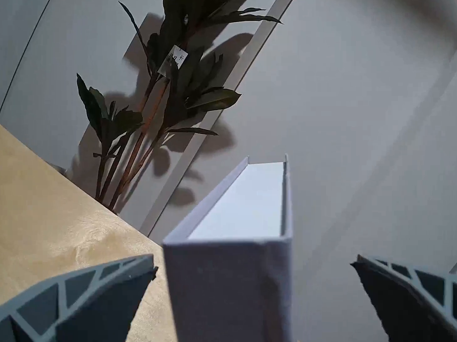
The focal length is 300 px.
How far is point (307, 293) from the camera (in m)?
1.384
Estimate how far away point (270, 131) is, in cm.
150.6
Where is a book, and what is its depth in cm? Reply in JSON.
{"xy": [227, 255], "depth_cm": 6.9}
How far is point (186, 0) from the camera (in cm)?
105.5
